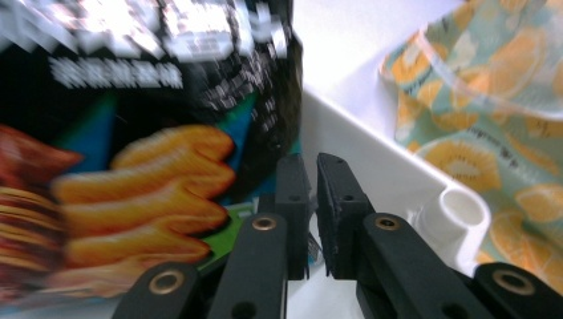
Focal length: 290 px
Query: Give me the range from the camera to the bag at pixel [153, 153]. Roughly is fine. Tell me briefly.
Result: Looks like 104 mm.
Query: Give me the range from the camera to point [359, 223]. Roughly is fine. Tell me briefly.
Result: Looks like 76 mm.
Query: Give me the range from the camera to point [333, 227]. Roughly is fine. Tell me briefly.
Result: Looks like 79 mm.
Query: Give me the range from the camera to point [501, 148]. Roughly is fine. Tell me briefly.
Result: Looks like 173 mm.
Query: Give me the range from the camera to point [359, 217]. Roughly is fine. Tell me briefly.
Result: Looks like 76 mm.
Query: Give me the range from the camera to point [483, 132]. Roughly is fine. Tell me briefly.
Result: Looks like 179 mm.
